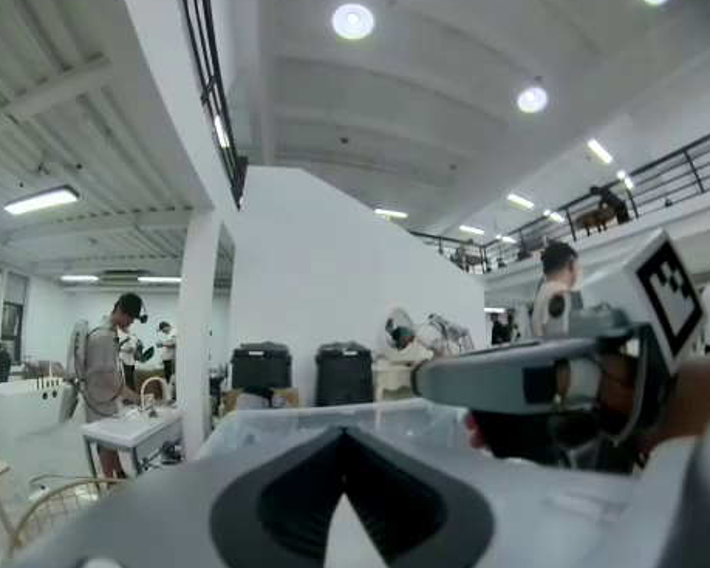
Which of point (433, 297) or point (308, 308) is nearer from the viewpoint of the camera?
point (308, 308)

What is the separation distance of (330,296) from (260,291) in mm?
915

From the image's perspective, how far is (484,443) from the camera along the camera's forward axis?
135mm

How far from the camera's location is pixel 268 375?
1931 mm

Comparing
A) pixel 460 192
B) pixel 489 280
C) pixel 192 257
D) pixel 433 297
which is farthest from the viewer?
pixel 460 192

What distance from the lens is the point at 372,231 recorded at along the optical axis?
3.564 metres

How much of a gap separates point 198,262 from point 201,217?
46.0cm

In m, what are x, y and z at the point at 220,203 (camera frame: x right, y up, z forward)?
(-1.362, 0.861, 2.147)

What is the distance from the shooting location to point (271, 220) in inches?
122.18

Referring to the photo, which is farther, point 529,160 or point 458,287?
point 529,160

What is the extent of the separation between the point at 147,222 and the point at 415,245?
3.789 meters

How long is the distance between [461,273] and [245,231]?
3.568m

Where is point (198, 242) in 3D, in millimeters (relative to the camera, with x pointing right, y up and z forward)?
(-1433, 421, 1897)

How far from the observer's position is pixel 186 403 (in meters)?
1.525

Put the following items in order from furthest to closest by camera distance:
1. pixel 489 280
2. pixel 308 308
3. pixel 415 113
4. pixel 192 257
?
pixel 489 280
pixel 415 113
pixel 308 308
pixel 192 257

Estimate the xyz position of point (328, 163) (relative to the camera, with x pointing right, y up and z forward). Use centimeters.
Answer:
(-69.7, 340.5, 624.6)

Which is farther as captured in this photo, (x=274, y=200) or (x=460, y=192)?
(x=460, y=192)

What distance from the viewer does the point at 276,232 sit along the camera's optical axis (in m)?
3.077

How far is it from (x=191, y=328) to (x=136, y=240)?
256.1cm

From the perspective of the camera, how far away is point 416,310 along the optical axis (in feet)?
11.537

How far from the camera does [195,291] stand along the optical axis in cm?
179.1

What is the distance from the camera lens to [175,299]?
444.0 cm

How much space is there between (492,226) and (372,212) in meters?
7.394
